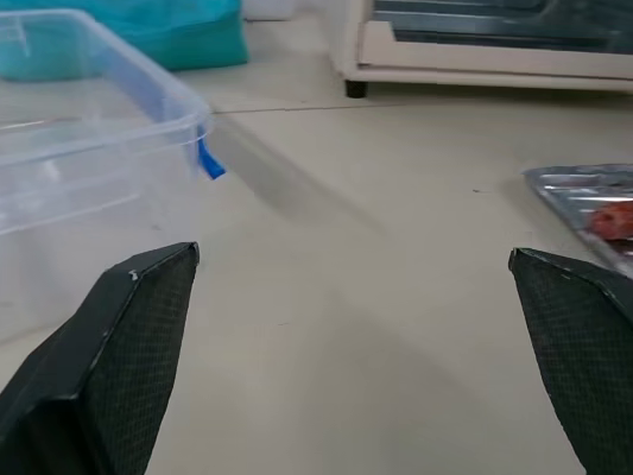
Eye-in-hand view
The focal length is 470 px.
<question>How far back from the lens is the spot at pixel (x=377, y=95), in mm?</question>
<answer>Approximately 370 mm.</answer>
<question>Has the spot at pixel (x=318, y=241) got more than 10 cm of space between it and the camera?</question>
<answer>Yes.</answer>
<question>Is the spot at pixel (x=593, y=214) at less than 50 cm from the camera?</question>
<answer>Yes.</answer>
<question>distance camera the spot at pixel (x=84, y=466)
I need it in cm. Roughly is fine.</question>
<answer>6 cm from the camera.</answer>
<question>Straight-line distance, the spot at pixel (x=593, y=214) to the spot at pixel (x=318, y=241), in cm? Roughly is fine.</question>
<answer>I'd say 13 cm.</answer>
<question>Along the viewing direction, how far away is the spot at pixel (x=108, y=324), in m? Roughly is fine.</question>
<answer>0.06 m or so.</answer>
